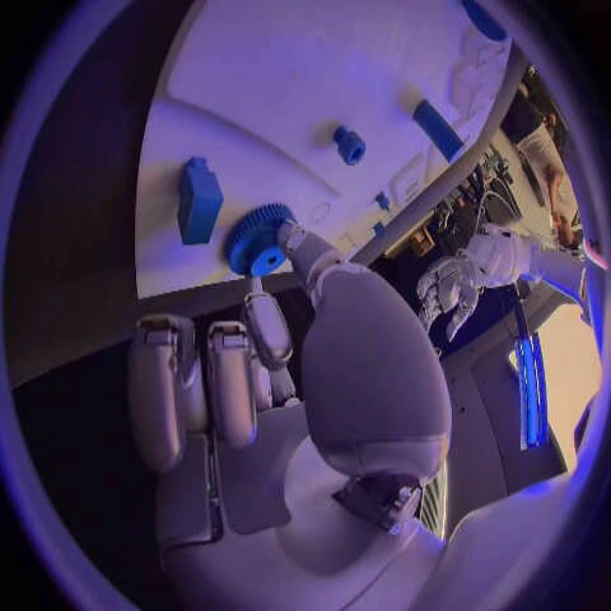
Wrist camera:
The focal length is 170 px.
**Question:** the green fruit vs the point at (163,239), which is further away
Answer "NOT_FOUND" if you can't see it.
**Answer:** NOT_FOUND

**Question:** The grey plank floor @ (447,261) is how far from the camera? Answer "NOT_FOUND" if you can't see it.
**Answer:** NOT_FOUND

